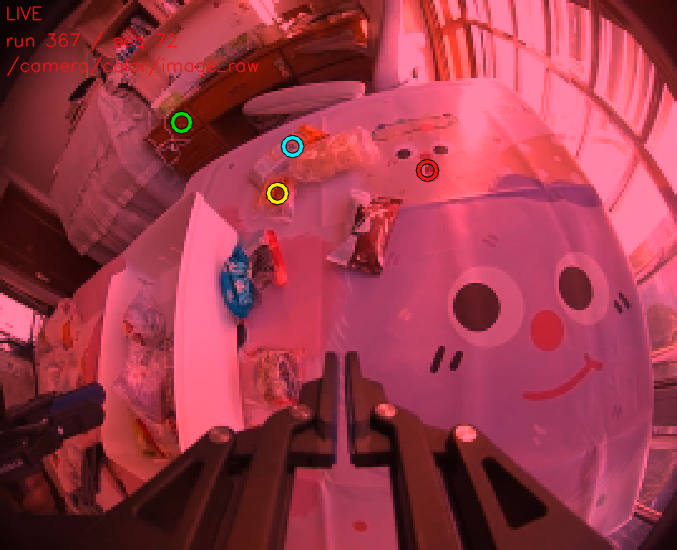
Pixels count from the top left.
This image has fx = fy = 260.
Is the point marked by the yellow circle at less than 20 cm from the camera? no
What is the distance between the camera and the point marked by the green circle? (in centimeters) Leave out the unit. 85.3
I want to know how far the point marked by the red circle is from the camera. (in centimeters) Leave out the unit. 24.9
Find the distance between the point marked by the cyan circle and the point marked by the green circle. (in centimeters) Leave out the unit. 103.3
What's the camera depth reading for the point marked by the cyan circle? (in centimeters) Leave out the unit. 32.7
